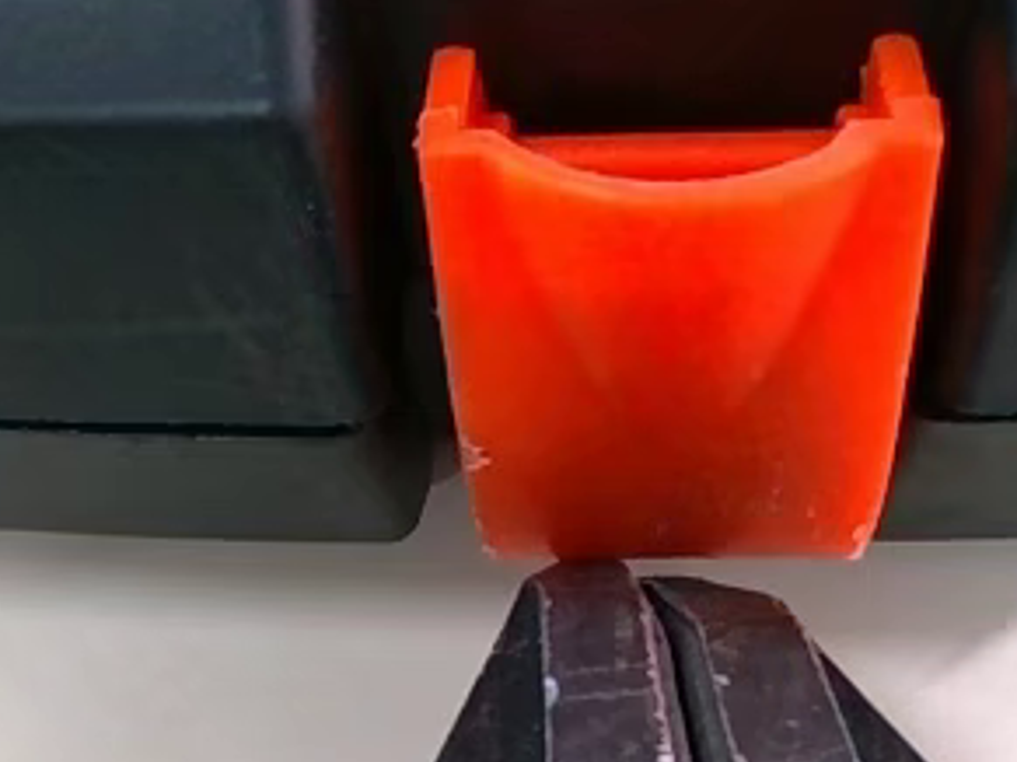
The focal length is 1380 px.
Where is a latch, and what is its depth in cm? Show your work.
Pixel: (672, 340)
Edge pixels: (438, 307), (924, 295)
Span in pixels = √((924 - 438)² + (307 - 295)²) = 486 px
Physical span ≈ 2.6 cm
Depth = focal length · physical span / span in pixels = 1380 · 2.6 / 486 = 7.4 cm
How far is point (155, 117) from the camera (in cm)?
6.9
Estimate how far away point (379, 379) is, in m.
0.087
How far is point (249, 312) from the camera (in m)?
0.080
